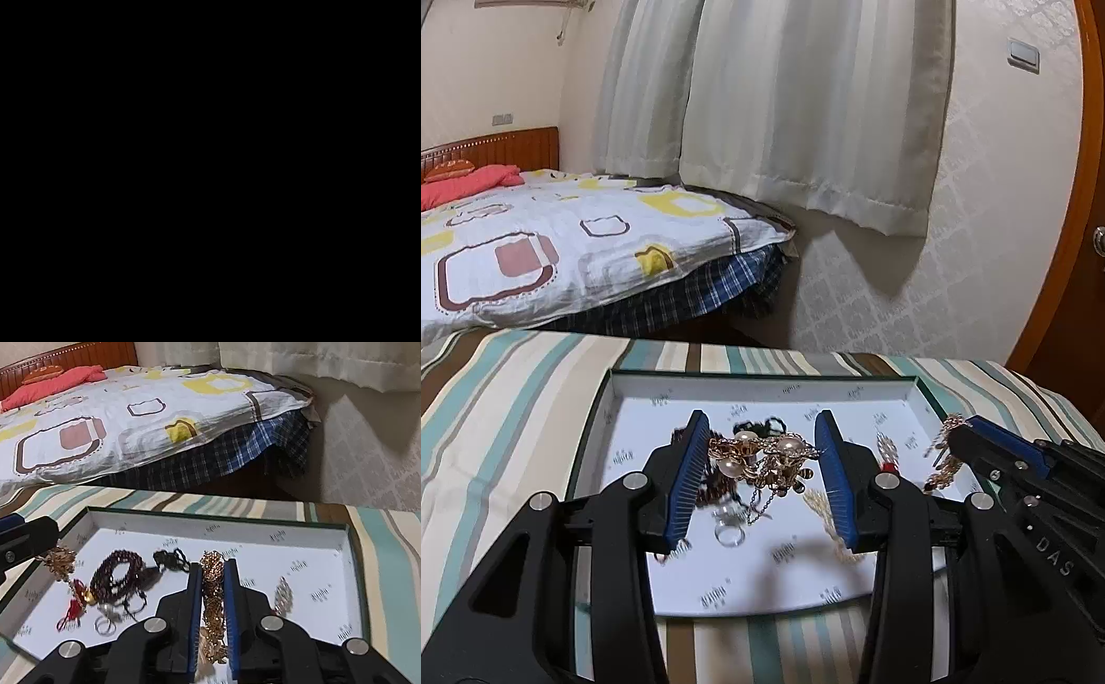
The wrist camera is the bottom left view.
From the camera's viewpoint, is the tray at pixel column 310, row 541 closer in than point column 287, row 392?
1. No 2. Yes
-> 2
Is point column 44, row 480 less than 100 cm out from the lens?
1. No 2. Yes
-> 2
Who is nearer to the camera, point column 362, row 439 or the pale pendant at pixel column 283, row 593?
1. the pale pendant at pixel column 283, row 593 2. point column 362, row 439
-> 1
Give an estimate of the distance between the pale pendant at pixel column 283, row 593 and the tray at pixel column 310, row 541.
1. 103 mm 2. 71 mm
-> 2
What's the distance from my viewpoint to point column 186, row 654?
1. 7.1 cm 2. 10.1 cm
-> 1
